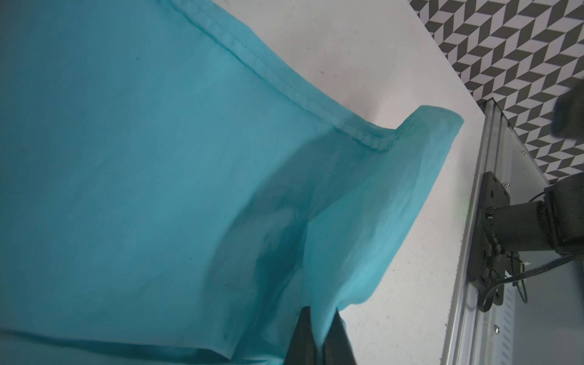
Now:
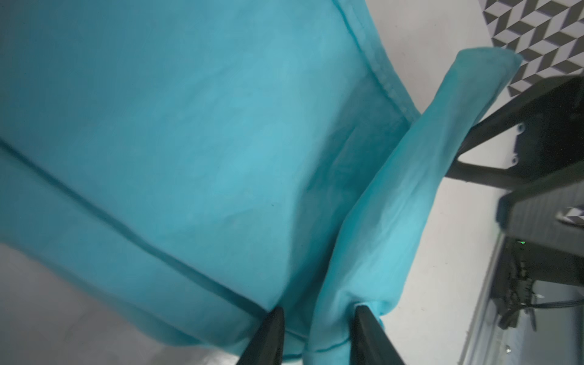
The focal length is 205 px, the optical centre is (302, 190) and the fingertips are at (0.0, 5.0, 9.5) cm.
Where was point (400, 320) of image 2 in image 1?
[364, 335]
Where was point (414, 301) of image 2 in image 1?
[378, 311]
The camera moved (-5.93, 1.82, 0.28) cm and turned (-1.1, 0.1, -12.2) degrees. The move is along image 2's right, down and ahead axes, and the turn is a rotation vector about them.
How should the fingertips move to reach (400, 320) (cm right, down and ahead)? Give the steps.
In image 1: (364, 335)
Lens distortion: small
Corrected for the turn = (364, 335) rotated by (1.1, -0.1, 12.2) degrees = (332, 339)
Shift in x = 332 - 400 = -68 px
Pixels from centre = 332 - 302 = 30 px
Depth = (focal length * move right - pixels from centre * move ahead) / shift = (205 * (-5.93) - 30 * 0.28) / (-68) = (-1215.65 - 8.4) / (-68) = -1224.05 / (-68) = 18.0 cm
Right of the camera ≈ 8.6 cm
Down from the camera ≈ 10.6 cm
From the fingertips = (right, down, depth) - fingertips = (8.6, 10.6, 18.0) - (0.0, 5.0, 9.5) = (8.6, 5.6, 8.5) cm
If I closed now, would that point be between the fingertips? no
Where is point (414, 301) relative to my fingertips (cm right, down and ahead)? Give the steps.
In image 1: (378, 311)
Lens distortion: small
Corrected for the turn = (378, 311) rotated by (1.1, -0.1, 12.2) degrees = (350, 319)
Shift in x = 350 - 414 = -64 px
Pixels from centre = 350 - 302 = 48 px
Depth = (focal length * move right - pixels from centre * move ahead) / shift = (205 * (-5.93) - 48 * 0.28) / (-64) = (-1215.65 - 13.44) / (-64) = -1229.09 / (-64) = 19.2 cm
Right of the camera ≈ 10.4 cm
Down from the camera ≈ 9.8 cm
From the fingertips = (right, down, depth) - fingertips = (10.4, 9.8, 19.2) - (0.0, 5.0, 9.5) = (10.4, 4.8, 9.7) cm
If I closed now, would that point be between the fingertips? no
